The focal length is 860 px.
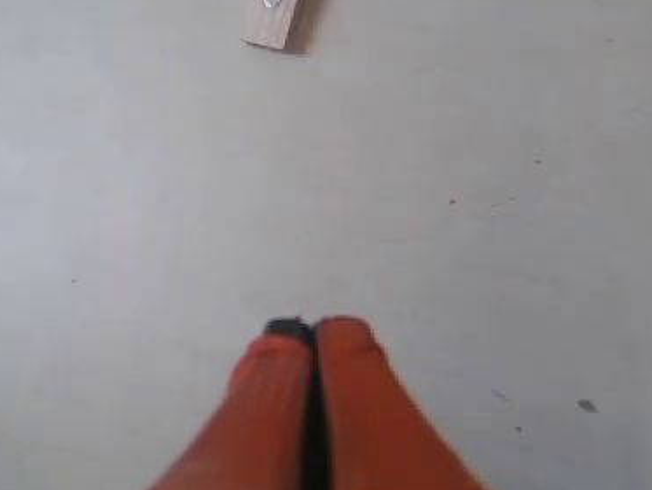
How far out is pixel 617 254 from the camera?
10.39 inches

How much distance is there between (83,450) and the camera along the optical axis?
0.308 metres

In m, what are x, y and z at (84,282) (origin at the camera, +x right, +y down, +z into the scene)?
(-0.087, 0.013, 0.316)

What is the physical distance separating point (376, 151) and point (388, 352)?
0.217ft

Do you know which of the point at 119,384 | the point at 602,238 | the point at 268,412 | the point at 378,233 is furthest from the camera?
the point at 119,384

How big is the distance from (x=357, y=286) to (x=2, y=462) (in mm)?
143

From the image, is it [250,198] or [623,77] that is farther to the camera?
[250,198]

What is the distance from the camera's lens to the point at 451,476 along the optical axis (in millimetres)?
82

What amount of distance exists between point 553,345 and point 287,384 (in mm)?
185

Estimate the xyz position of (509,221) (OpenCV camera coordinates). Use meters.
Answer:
(0.058, -0.008, 0.274)

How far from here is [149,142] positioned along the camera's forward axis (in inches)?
12.38

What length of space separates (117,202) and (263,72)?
0.071m

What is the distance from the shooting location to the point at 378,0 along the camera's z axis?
0.967 feet

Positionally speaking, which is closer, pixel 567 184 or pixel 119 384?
pixel 567 184

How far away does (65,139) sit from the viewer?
1.066 ft

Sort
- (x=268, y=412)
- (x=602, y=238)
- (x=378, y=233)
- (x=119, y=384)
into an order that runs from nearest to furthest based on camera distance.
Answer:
(x=268, y=412) < (x=602, y=238) < (x=378, y=233) < (x=119, y=384)

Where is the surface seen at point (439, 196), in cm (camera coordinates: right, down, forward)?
(3.7, -1.6, 28.1)

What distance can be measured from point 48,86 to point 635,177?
217mm

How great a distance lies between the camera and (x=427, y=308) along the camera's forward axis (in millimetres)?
279

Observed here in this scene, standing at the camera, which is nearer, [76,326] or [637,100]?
[637,100]

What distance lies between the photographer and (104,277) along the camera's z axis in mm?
314

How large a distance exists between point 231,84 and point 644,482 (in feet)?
0.602

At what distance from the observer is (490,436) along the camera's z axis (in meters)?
0.269
